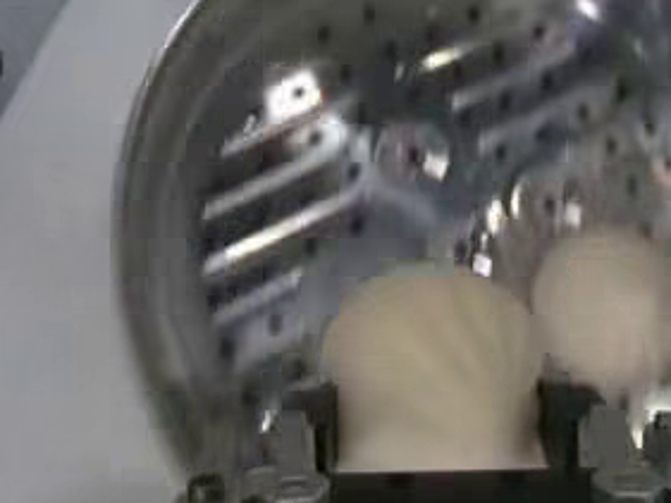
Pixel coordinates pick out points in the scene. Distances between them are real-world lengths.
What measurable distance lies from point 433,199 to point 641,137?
0.110 metres

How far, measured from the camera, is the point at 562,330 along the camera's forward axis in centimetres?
34.7

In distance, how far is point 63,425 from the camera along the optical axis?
0.499m

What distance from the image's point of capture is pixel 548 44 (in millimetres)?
384

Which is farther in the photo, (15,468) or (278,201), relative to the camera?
(15,468)

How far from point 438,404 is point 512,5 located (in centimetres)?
24.2

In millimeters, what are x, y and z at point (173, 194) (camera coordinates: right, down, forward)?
(-71, -26, 361)

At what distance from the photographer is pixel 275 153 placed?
0.376 meters

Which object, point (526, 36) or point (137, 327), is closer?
point (137, 327)

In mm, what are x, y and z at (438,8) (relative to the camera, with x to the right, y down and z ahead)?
(52, -122, 388)

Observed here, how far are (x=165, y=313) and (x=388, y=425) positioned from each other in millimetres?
146

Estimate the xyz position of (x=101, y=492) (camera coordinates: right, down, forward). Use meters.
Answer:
(-0.140, 0.146, 0.496)

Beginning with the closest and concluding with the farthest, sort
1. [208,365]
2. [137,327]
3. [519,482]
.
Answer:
[519,482] → [137,327] → [208,365]

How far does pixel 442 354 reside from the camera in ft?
0.748

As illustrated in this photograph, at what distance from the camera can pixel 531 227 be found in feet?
1.222

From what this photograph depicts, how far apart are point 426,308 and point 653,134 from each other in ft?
0.688

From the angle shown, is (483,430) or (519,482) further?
(483,430)

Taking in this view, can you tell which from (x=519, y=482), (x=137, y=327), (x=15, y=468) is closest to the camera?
(x=519, y=482)

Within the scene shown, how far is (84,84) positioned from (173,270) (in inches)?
8.64

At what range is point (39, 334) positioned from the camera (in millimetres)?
504

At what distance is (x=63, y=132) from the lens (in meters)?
0.517

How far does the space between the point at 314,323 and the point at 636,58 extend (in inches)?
8.17

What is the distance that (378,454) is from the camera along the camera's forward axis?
0.219m
